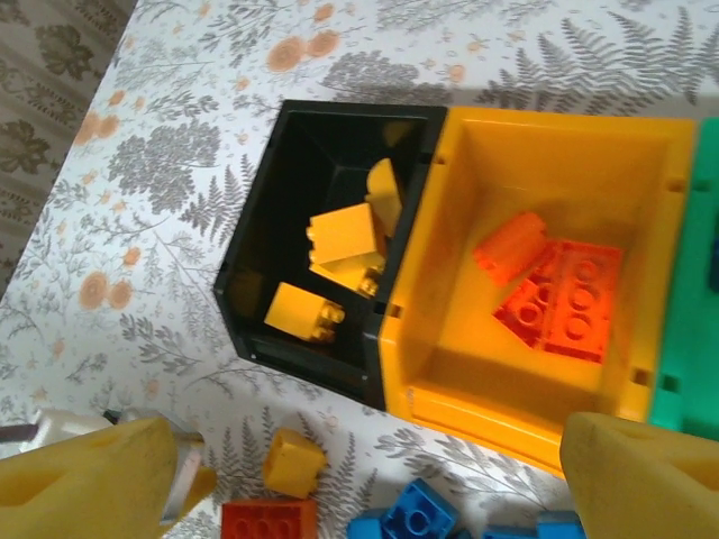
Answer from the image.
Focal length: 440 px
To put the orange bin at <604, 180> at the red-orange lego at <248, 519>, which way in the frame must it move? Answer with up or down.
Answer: down
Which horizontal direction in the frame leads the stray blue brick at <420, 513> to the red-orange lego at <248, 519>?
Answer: left
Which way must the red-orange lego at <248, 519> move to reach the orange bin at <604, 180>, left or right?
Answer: right
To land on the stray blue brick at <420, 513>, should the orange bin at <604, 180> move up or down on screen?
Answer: down
